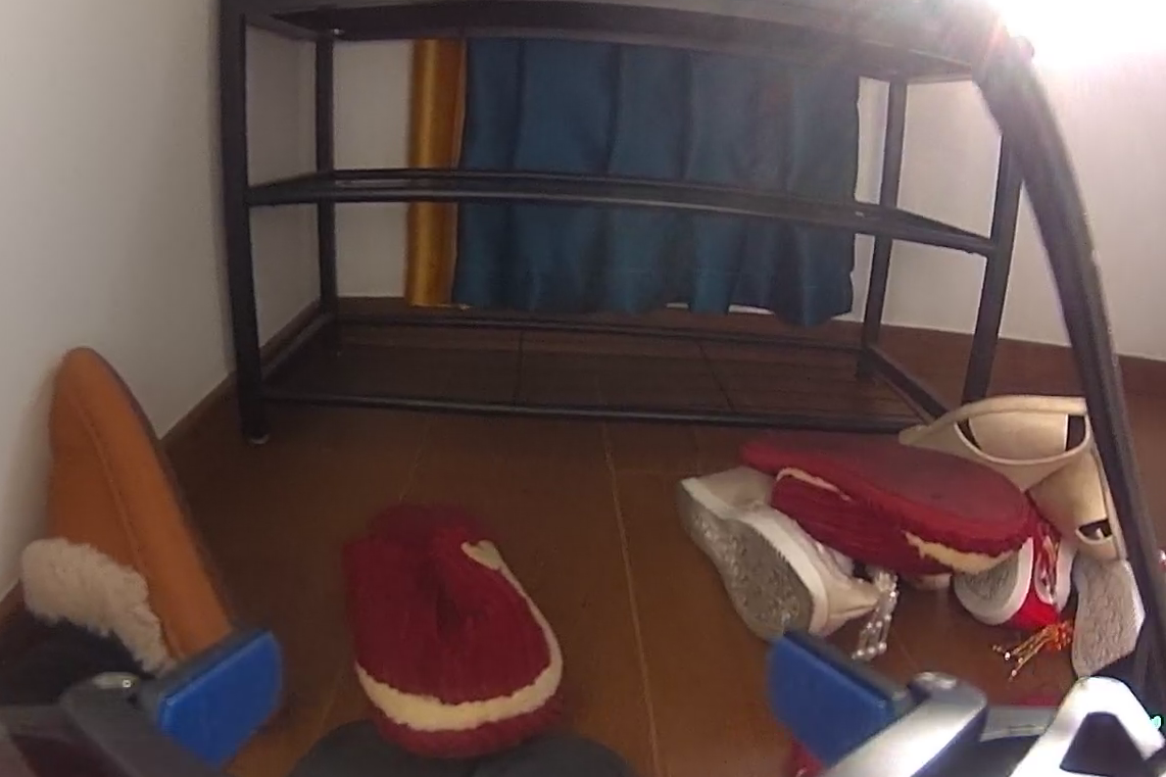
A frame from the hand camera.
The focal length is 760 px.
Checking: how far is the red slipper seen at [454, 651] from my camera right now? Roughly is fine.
Maybe 0.41 m.
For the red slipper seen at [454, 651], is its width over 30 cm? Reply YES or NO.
NO
